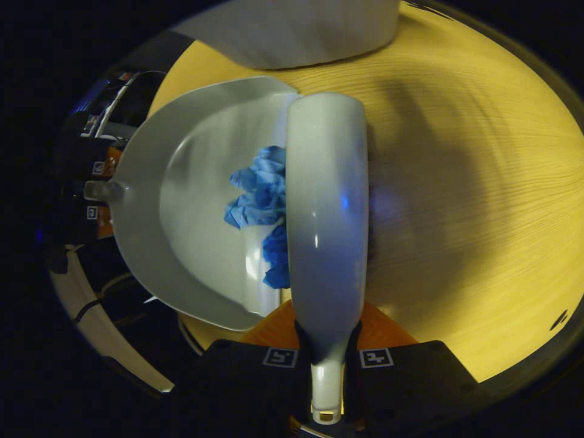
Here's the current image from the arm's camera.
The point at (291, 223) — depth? 0.091 m
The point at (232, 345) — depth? 0.068 m
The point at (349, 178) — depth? 0.079 m
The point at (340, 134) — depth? 0.078 m
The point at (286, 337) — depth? 0.084 m
